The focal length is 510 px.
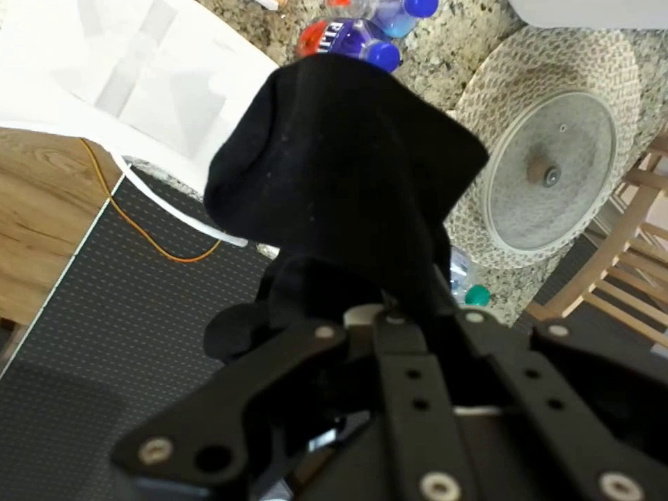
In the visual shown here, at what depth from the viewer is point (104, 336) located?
1619mm

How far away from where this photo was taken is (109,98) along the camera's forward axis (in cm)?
58.8

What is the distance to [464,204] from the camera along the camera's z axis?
0.72 metres

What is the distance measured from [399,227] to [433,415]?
2.56 inches

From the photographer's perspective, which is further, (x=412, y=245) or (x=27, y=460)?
(x=27, y=460)

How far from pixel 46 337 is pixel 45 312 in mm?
93

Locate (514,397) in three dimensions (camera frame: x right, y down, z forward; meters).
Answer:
(0.034, 0.028, 0.097)

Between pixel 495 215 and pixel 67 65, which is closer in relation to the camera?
pixel 67 65

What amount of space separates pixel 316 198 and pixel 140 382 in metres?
1.79

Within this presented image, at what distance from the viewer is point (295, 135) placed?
15.0 cm

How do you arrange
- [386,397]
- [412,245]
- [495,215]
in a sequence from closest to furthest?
[386,397], [412,245], [495,215]

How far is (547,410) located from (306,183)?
88 millimetres

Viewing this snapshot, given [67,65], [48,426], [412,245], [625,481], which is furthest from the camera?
[48,426]

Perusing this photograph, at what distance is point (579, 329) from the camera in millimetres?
125

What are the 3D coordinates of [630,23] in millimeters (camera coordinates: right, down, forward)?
(307, -236, 541)

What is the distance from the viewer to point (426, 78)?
0.63 metres

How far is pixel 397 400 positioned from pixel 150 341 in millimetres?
1741

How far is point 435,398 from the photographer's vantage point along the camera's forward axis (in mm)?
93

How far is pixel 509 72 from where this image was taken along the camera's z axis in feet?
2.21

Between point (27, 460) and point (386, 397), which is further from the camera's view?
point (27, 460)

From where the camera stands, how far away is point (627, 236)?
1.32 meters

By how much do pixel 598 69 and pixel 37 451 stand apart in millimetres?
1905

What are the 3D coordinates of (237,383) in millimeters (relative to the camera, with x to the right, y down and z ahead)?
(-20, 27, 102)
